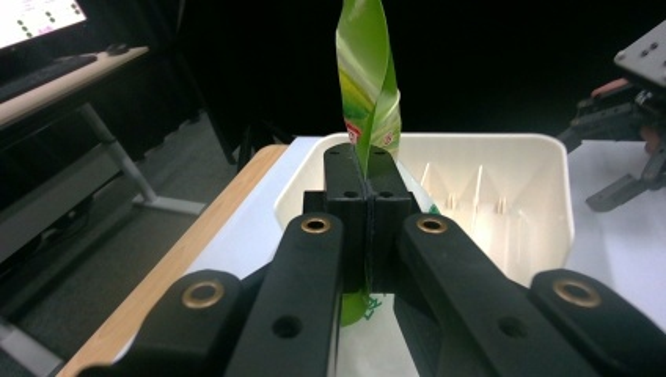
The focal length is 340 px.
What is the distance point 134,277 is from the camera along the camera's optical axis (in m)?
1.483

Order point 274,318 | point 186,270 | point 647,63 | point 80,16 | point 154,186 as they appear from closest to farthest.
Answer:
point 274,318, point 647,63, point 186,270, point 80,16, point 154,186

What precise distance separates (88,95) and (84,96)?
15 mm

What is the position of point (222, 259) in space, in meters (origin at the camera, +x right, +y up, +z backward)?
(-0.134, -0.086, -0.412)

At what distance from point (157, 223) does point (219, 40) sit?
0.985 metres

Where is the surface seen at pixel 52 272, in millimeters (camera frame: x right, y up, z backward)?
(-1357, -405, -1634)

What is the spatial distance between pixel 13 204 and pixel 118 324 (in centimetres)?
143.1

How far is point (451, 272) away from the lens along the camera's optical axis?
0.062 m

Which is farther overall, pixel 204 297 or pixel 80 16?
pixel 80 16

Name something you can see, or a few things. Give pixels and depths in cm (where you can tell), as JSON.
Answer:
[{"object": "monitor", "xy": [38, 19]}, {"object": "thin green bag", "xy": [366, 87]}, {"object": "tray", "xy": [542, 148], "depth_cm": 30.2}]

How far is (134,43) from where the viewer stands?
2.268 m

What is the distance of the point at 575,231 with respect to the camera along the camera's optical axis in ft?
1.084

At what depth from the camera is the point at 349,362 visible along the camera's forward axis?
28.2 centimetres

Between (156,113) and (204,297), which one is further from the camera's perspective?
(156,113)

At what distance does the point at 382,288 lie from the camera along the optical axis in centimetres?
9.3

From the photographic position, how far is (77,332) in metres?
1.307

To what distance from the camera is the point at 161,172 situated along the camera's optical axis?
224.5 cm

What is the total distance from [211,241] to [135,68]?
104.5 centimetres
